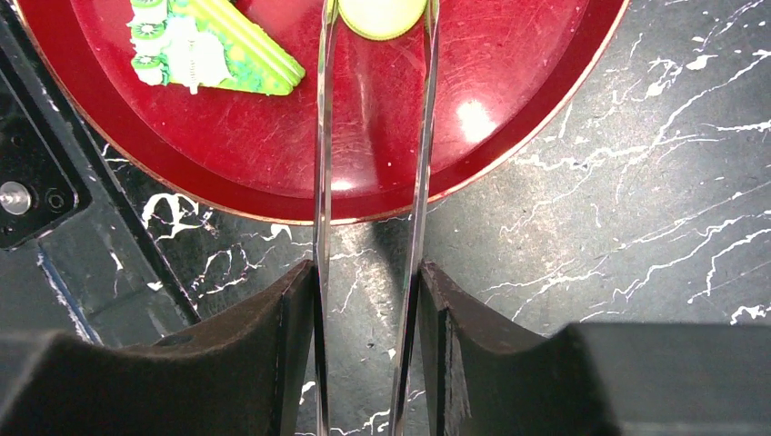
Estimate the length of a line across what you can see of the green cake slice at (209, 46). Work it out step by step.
Physical size ≈ 6.3 cm
Opposite edges: (135, 45), (282, 48)
Size in the image = sqrt((282 - 135)^2 + (48 - 45)^2) = 147 px
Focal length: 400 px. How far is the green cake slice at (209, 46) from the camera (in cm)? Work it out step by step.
Distance from the camera = focal length * physical size / size in the image = 400 * 6.3 / 147 = 17.1 cm
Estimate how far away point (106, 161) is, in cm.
23.0
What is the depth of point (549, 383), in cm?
3.9
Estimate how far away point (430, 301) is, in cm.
10.4
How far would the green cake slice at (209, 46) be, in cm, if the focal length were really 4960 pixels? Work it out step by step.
Distance from the camera = focal length * physical size / size in the image = 4960 * 6.3 / 147 = 212.6 cm
